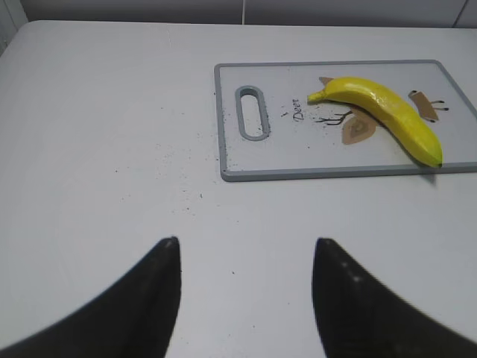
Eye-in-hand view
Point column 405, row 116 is 1.4 in above the table.
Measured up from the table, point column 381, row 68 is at 0.0 in.
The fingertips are 8.7 in off the table.
